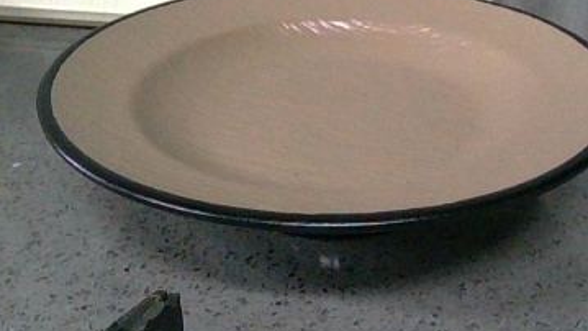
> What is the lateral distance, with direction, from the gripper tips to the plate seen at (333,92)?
Left 3.1 cm
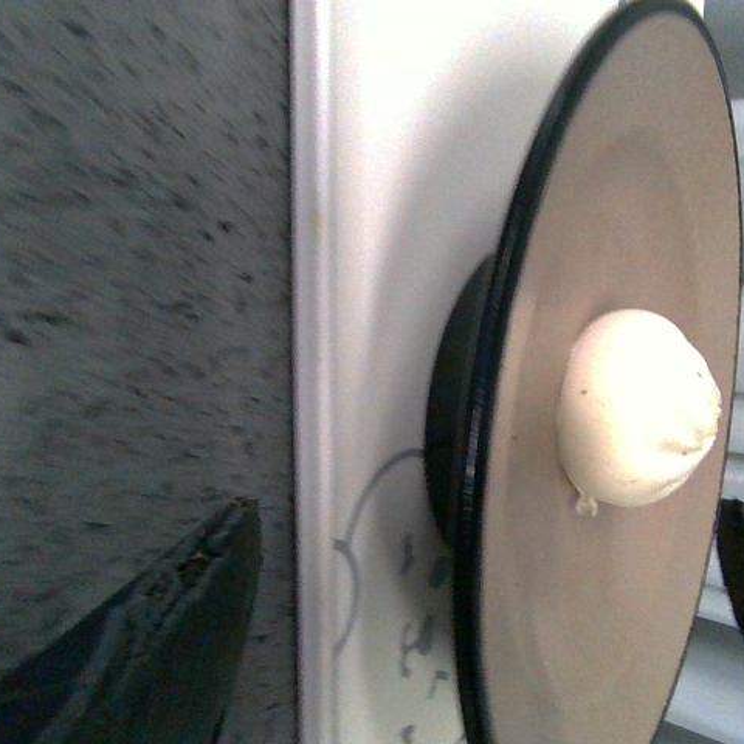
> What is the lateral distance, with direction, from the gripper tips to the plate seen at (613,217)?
Right 4.4 cm
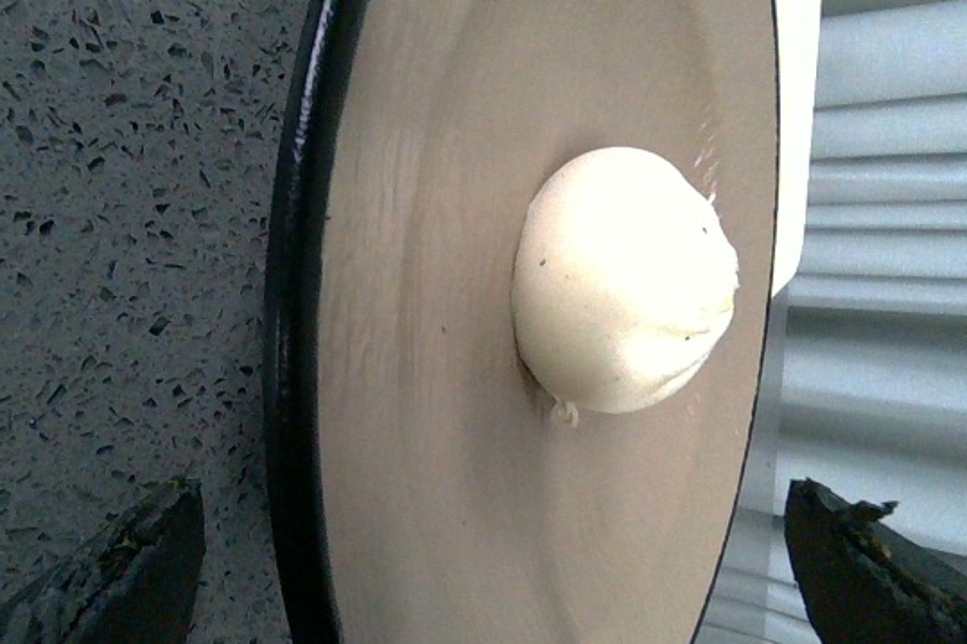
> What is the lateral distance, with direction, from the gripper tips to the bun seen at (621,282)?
Right 2.9 cm
